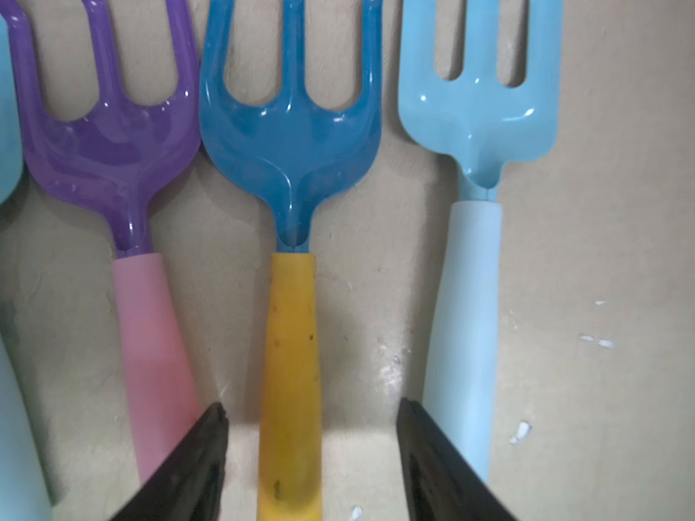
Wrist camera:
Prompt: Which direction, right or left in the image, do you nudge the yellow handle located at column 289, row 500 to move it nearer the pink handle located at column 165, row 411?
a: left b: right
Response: a: left

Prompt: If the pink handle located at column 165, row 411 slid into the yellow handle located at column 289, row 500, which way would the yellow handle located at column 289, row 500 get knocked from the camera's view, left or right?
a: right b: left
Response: a: right

